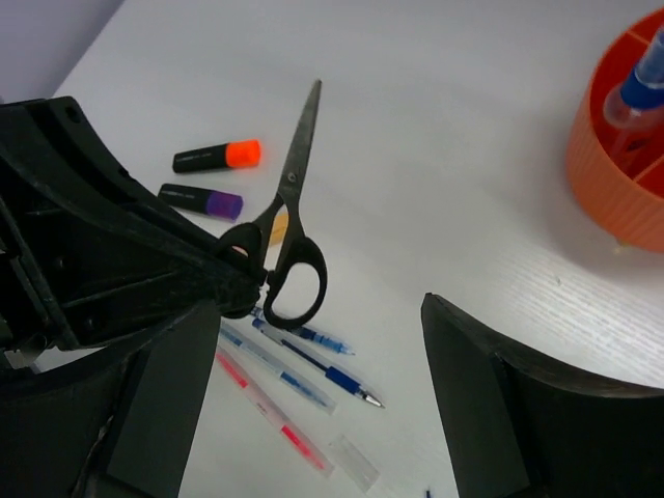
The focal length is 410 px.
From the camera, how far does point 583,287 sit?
0.298m

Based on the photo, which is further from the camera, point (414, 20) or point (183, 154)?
point (183, 154)

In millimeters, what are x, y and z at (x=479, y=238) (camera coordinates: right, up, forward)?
(119, 11, 332)

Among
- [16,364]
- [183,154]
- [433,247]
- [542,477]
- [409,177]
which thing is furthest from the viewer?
[183,154]

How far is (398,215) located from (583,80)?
19.1 cm

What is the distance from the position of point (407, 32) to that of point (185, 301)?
36.1cm

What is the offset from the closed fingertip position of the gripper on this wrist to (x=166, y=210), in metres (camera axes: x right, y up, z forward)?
(-0.074, 0.039, 0.043)

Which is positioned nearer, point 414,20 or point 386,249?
point 386,249

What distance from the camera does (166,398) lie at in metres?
0.104

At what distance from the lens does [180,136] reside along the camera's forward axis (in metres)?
0.472

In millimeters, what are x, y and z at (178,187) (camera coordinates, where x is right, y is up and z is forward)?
(-163, 68, 431)

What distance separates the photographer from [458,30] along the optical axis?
1.287ft

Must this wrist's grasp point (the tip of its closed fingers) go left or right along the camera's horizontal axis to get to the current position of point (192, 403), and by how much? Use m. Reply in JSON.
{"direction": "left", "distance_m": 0.037}

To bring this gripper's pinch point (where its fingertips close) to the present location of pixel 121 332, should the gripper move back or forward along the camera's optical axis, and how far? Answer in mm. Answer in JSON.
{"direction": "forward", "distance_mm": 33}

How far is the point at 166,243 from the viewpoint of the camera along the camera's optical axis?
0.175 meters

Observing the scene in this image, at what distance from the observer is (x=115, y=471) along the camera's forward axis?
0.080 m

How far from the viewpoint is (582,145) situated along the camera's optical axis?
0.853 ft

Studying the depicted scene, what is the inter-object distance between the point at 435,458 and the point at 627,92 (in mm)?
262

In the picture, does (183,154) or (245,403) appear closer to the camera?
(245,403)

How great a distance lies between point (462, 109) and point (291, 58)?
7.93 inches

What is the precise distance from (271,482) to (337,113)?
0.341 metres

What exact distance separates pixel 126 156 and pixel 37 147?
0.372 metres

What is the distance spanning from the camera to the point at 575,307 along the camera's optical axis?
0.297 m

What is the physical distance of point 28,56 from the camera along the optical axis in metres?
0.550

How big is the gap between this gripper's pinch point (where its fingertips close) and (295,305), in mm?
222

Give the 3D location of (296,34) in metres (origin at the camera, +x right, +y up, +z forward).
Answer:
(-0.042, 0.244, 0.458)

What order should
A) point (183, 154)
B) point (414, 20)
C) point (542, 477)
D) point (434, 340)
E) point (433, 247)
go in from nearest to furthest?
point (542, 477) < point (434, 340) < point (433, 247) < point (414, 20) < point (183, 154)
